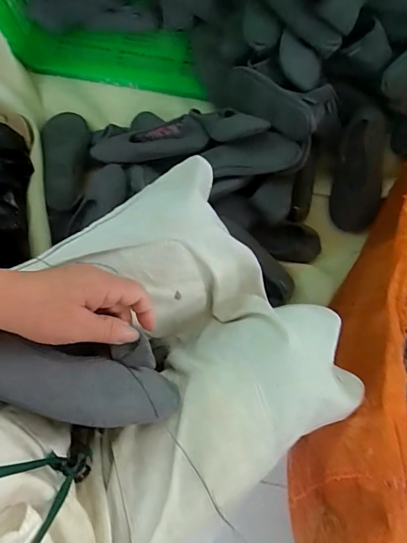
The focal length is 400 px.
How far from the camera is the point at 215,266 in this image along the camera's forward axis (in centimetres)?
44.4

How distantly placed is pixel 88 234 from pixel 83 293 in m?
0.130

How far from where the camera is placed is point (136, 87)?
37.60 inches

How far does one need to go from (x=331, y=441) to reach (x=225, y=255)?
0.298 m

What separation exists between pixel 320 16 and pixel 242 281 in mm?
594

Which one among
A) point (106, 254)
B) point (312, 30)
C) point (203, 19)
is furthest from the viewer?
point (203, 19)

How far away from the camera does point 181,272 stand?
41.6cm

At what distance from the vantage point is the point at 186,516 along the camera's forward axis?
13.75 inches

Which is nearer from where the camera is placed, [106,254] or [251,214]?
[106,254]

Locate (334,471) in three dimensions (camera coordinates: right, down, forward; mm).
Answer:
(165, 252, 504)

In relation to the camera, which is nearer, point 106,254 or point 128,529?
point 128,529

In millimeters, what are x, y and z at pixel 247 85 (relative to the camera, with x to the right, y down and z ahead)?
(89, -378, 812)

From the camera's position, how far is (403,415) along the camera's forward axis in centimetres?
43.1

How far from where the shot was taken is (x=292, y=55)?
773mm

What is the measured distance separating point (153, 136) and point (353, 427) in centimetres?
65.1

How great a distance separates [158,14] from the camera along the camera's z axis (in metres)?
0.956

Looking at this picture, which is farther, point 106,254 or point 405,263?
point 405,263

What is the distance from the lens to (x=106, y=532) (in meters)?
0.334

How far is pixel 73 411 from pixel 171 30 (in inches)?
37.37

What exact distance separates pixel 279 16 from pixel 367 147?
311 millimetres

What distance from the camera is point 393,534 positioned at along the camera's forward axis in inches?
16.01

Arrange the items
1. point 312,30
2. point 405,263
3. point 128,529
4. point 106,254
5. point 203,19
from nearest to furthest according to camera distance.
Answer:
point 128,529 → point 106,254 → point 405,263 → point 312,30 → point 203,19

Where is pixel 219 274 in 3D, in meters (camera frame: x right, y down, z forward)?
(0.019, 0.004, 0.453)
